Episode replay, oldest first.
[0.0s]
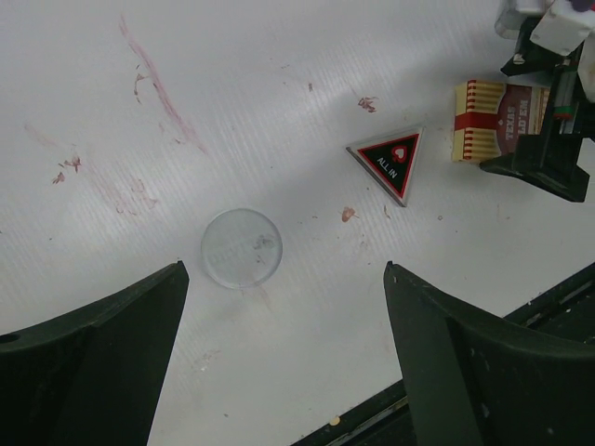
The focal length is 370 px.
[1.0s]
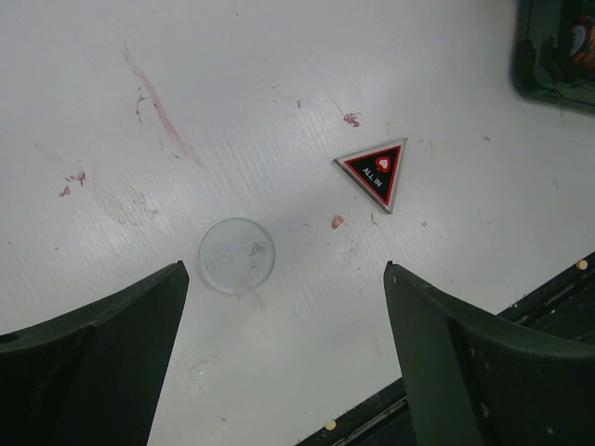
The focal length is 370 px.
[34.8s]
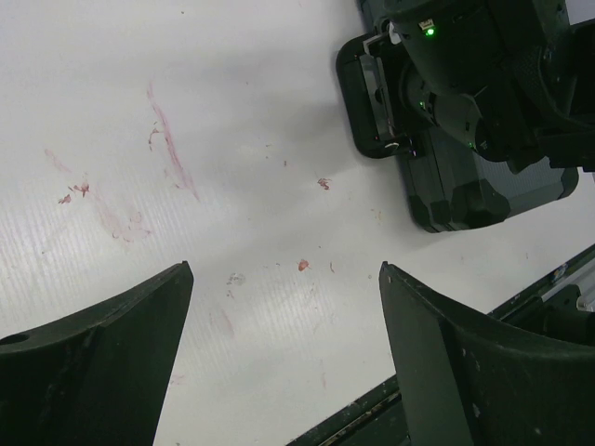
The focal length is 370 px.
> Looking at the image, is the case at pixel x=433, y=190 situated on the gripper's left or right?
right
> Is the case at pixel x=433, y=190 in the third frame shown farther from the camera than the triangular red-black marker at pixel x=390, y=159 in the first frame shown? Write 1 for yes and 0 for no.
1
